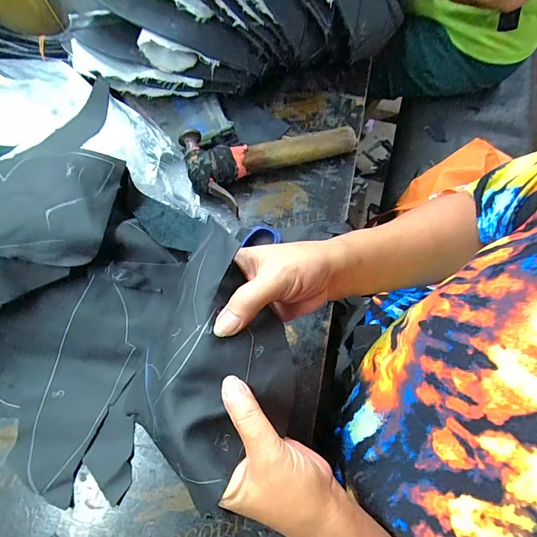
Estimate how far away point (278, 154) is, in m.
0.41
